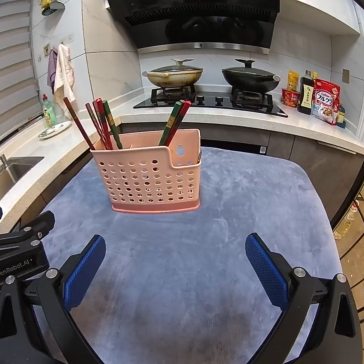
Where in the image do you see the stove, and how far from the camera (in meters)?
(211, 99), 0.813 meters

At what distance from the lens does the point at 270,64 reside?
2.840 feet

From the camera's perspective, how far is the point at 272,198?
35.9cm

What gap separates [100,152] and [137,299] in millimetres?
236

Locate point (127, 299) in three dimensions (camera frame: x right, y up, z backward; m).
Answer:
(-0.080, -0.173, -0.206)

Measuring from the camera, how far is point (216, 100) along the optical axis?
2.453ft

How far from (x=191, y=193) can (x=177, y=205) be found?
3.8cm

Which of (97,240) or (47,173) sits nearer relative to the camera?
(97,240)

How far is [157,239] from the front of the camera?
0.958 feet

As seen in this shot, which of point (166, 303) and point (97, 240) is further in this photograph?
point (166, 303)

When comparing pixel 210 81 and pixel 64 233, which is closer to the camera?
pixel 64 233

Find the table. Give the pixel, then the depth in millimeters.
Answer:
[244, 201], 356 millimeters

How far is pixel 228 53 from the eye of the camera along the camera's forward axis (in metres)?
0.902

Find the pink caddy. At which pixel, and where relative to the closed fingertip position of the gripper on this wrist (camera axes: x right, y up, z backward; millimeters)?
(152, 179), offset (-46, 45, -164)

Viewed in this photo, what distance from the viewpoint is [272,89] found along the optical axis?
71.1cm

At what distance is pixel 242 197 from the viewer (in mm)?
368

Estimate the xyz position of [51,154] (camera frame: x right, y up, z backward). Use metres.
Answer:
(-0.455, 0.100, -0.477)

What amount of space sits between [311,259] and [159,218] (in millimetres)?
307

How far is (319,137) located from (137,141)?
0.744 metres

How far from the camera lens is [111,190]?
31.5 cm
